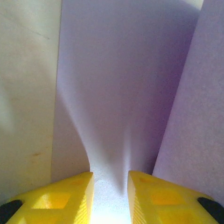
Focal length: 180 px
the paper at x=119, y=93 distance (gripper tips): 45 mm
